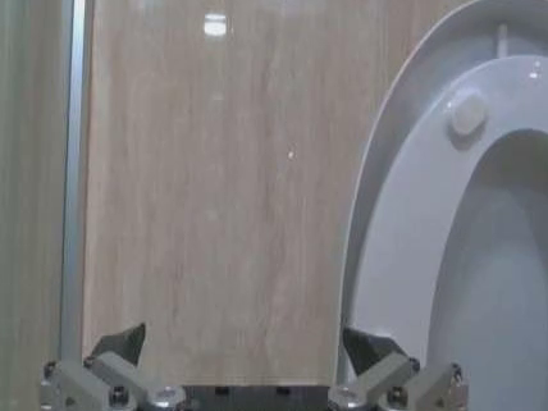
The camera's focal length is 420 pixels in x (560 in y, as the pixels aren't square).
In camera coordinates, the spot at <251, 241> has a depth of 796 mm.
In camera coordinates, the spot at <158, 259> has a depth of 767 mm.
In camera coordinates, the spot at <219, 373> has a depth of 758 mm.
